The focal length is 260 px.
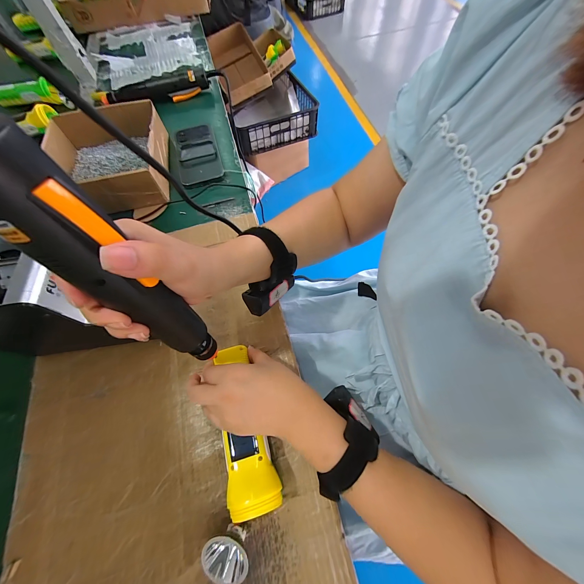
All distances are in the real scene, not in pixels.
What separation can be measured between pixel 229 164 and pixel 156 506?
1.713 ft

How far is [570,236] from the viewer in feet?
0.43

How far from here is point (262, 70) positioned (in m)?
1.20

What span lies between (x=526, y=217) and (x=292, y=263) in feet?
0.64

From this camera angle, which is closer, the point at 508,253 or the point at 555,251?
the point at 555,251

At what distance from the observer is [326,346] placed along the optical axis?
0.38 m

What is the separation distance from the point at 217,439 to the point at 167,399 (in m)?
0.08

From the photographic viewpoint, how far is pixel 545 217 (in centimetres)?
14.4

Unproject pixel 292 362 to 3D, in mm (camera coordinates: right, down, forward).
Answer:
(0, 92, 331)

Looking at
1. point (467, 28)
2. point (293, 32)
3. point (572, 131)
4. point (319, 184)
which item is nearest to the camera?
point (572, 131)

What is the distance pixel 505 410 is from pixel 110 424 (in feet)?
1.27

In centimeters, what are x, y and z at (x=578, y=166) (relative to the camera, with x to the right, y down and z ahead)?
(14.7, -6.4, 13.1)

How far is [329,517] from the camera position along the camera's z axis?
10.37 inches

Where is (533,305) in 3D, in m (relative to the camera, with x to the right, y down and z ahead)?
(0.136, 0.008, 0.144)

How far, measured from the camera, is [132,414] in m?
0.31

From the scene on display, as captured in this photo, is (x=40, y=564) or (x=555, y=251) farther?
(x=40, y=564)

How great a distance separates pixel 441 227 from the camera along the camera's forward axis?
190mm

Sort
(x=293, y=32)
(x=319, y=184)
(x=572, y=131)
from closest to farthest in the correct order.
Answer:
(x=572, y=131) < (x=319, y=184) < (x=293, y=32)

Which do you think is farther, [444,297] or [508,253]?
[444,297]

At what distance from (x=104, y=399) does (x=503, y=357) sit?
0.41 metres

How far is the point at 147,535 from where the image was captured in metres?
0.26

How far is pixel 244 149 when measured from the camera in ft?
3.65

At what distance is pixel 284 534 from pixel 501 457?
9.13 inches
